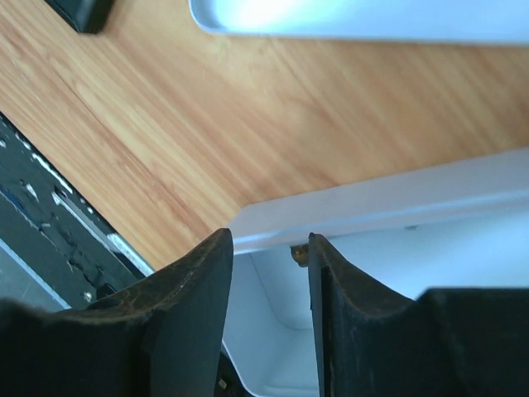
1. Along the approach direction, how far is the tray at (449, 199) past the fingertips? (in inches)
0.3 inches
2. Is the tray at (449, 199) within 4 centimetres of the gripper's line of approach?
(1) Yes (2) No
(2) No
